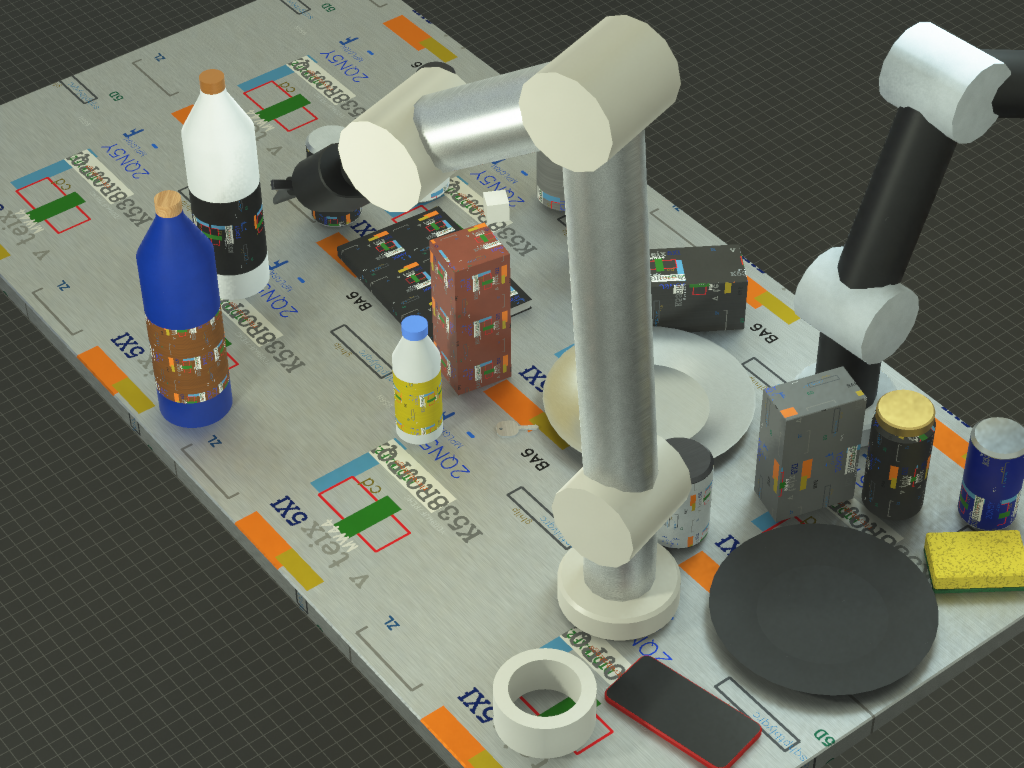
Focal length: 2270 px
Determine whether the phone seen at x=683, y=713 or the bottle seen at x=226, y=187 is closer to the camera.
The phone

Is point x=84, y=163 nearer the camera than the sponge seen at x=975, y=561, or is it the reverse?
The sponge seen at x=975, y=561

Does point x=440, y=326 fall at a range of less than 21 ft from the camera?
Yep

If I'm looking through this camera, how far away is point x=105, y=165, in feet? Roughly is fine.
10 ft

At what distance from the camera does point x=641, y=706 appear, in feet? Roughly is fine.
8 ft

